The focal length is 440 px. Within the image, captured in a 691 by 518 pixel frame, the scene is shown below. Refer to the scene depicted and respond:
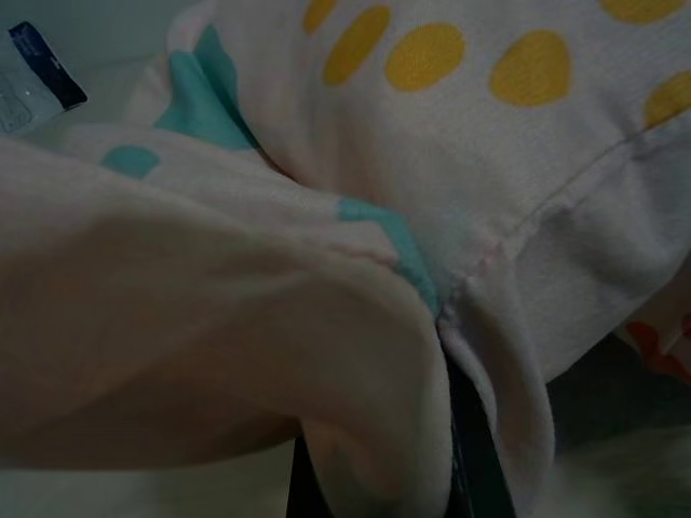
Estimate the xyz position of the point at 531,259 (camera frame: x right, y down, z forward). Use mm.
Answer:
(31, 0, 74)

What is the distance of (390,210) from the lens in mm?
74

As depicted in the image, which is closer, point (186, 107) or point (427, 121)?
point (427, 121)

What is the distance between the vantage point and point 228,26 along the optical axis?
0.410 feet

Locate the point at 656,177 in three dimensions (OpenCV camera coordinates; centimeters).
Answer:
(5.4, -1.4, 7.7)

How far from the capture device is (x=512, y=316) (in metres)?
0.070

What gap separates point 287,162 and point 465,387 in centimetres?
6.2

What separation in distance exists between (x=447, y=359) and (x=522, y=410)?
0.063 feet

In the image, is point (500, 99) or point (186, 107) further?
point (186, 107)

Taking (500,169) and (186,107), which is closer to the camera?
(500,169)

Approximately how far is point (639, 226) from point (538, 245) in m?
0.022

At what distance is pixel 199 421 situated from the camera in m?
0.081

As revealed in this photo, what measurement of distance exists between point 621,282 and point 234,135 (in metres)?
0.095

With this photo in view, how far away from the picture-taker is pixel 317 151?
0.305 ft

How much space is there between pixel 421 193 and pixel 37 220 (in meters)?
0.060

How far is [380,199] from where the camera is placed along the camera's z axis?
7.6 centimetres

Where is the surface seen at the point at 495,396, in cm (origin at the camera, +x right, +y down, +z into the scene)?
(2.6, 2.5, 7.9)

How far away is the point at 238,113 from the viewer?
0.117 m

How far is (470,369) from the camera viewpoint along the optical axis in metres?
0.074

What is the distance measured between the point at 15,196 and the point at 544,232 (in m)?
0.084

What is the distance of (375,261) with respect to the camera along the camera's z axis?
0.061 meters
